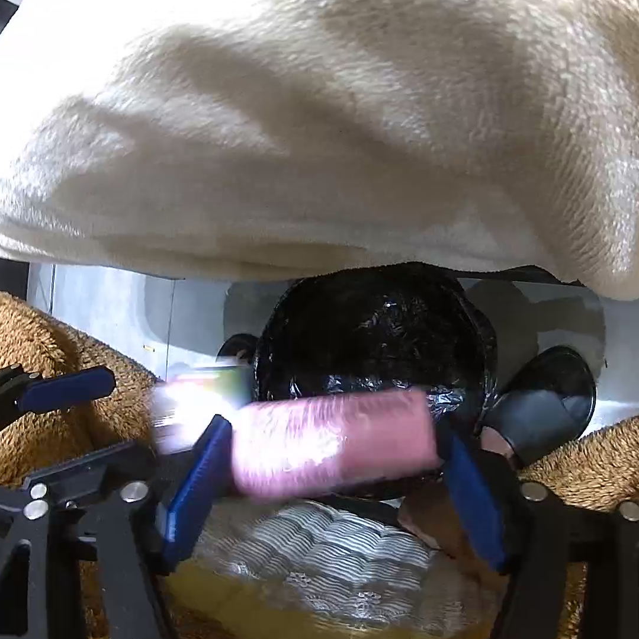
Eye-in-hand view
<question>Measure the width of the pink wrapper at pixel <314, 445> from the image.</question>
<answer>1.0 in</answer>
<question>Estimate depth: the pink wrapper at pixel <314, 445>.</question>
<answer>3.7 in</answer>
